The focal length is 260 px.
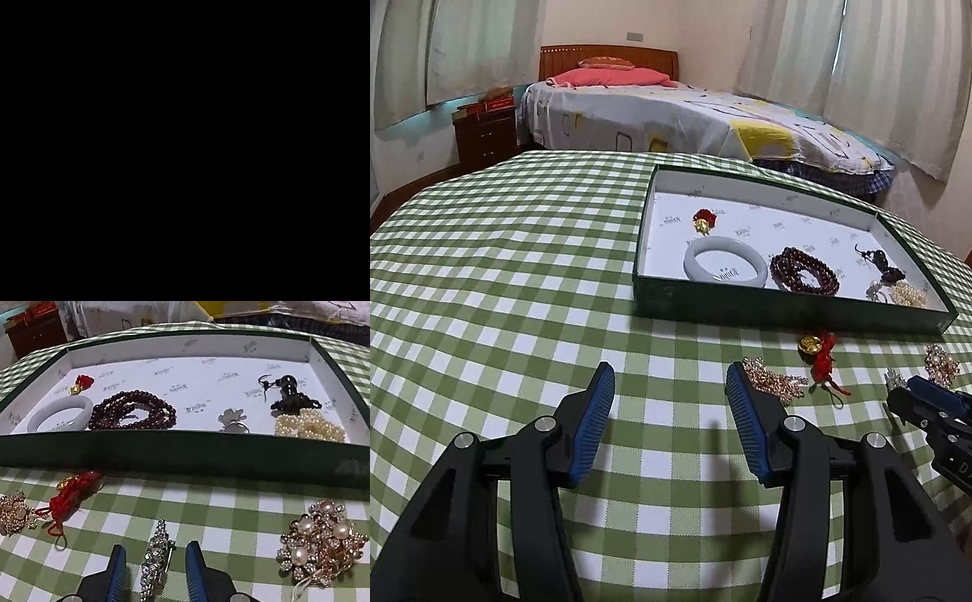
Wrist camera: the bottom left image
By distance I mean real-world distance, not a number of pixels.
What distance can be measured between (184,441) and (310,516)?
8.3 centimetres

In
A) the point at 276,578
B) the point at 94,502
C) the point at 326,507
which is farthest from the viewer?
the point at 94,502

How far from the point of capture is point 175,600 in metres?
0.108

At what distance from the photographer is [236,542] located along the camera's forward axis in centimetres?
13.0

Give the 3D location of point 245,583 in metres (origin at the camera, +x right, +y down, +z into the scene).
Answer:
(0.031, 0.062, 0.111)

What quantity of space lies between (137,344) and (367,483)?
0.299 metres

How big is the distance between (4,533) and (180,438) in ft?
0.443

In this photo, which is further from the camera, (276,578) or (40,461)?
(40,461)

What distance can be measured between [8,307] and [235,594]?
2587mm

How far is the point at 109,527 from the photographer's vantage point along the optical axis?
14.2 cm

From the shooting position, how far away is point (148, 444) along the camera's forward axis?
6.01 inches

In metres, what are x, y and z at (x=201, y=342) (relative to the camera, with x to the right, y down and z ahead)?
(0.024, -0.136, 0.308)

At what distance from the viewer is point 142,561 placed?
0.125m

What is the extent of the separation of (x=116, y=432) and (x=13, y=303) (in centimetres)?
248.2

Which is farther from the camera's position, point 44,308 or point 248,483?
point 44,308

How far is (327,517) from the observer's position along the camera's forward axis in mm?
125

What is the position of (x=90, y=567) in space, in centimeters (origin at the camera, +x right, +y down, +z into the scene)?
(-4.9, 6.1, 12.3)

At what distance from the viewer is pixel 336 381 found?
0.696 feet

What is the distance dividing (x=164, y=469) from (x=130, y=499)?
0.029 metres

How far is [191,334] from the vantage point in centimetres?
30.5

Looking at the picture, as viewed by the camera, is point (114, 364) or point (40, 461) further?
point (114, 364)

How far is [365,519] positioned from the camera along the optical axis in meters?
0.130

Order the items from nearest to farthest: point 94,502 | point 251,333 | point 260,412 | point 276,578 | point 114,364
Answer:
point 276,578 < point 94,502 < point 260,412 < point 251,333 < point 114,364
